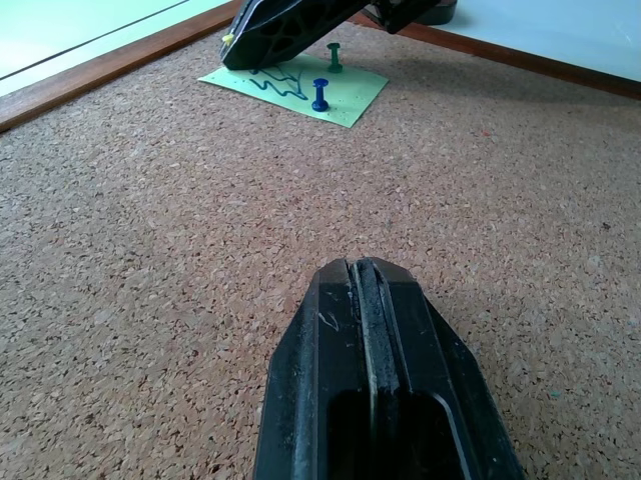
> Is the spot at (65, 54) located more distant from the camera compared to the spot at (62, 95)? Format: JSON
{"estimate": true}
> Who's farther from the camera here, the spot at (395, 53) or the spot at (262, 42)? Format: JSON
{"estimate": "spot at (395, 53)"}
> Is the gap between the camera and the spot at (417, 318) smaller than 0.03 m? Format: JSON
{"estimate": false}
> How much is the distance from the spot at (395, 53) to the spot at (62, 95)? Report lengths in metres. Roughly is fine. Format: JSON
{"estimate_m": 0.17}
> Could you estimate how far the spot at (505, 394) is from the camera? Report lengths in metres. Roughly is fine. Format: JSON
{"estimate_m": 0.10}
